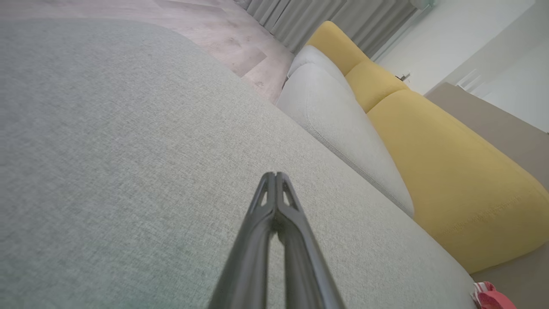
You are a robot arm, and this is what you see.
Q: If I'm looking through this camera, how far away is the spot at (236, 96) in inches? Digits only.
A: 12.1
Q: Which one is more in the foreground, the spot at (318, 274) or the spot at (170, 280)?
A: spot at (318, 274)
Q: Give me the range from the camera to the spot at (482, 31). (Unit: inches) Digits only.
A: 58.7
Q: What depth does the camera see the spot at (255, 262) at in inches? Digits only.
A: 2.4
